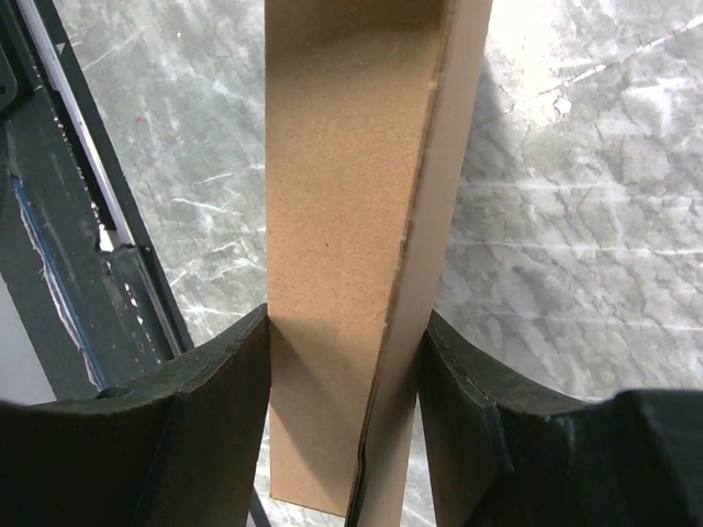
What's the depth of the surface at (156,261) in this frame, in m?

0.293 m from the camera.

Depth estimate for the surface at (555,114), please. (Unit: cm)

19.5 cm from the camera.

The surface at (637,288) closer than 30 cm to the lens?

Yes.

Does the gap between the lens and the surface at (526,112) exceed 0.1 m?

Yes.

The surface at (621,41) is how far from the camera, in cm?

I'd estimate 18.2 cm.

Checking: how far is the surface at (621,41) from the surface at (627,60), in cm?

0.9 cm or so.

